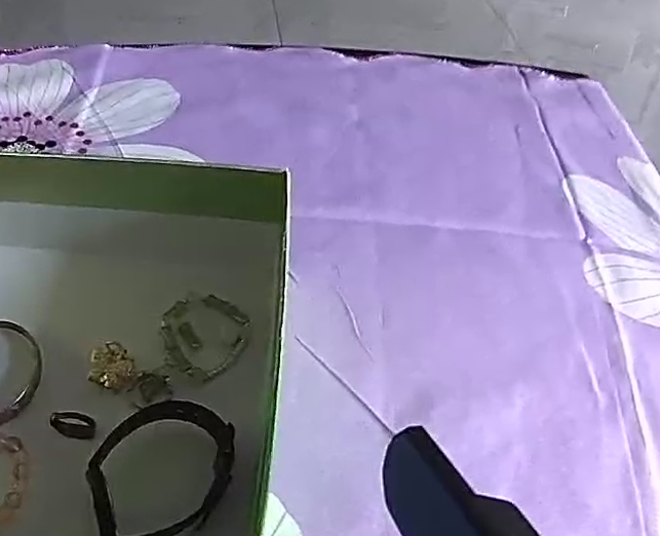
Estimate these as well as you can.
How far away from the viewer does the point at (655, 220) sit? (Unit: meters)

0.433 meters

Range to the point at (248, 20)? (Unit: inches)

55.0 inches

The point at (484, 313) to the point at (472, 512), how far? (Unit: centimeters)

27.1 centimeters

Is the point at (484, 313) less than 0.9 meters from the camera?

yes

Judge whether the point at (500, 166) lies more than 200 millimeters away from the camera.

yes

